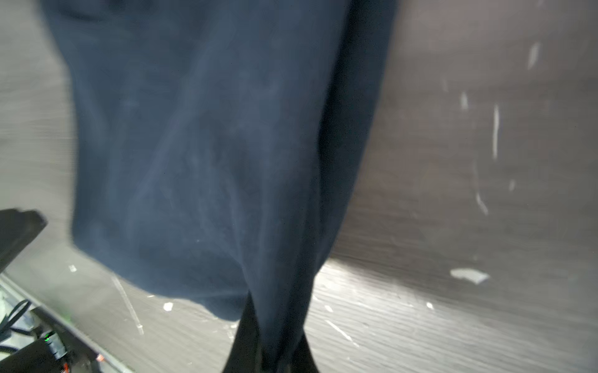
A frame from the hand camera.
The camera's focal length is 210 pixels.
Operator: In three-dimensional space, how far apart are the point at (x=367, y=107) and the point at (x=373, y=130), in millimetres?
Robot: 10
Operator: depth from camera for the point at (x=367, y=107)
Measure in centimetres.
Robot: 9.2
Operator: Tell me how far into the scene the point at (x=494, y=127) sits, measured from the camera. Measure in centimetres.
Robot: 7.8
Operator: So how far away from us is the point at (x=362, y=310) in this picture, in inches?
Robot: 4.6
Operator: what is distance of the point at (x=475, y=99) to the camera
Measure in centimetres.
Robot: 7.9
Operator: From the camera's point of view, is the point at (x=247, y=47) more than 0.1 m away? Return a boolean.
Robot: false
